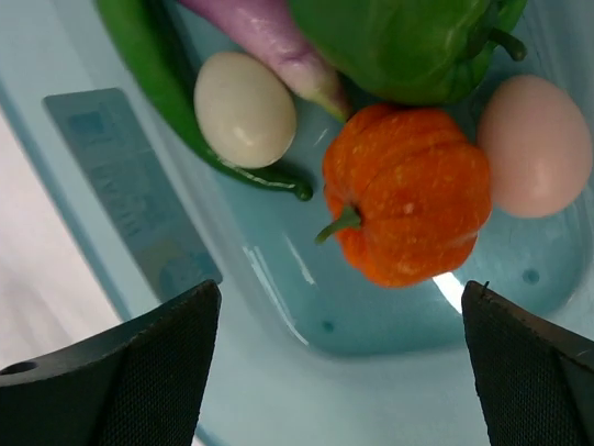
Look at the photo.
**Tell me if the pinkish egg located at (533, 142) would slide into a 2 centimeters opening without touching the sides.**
nope

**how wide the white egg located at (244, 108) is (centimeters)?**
Maybe 4.9 centimeters.

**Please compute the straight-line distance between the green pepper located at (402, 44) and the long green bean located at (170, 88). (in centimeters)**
Best guess: 14.0 centimeters.

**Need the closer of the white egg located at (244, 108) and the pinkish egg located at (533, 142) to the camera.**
The pinkish egg is closest.

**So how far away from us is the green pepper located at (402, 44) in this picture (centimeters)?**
Maybe 15.8 centimeters.

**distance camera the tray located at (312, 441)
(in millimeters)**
The depth is 333 millimeters.

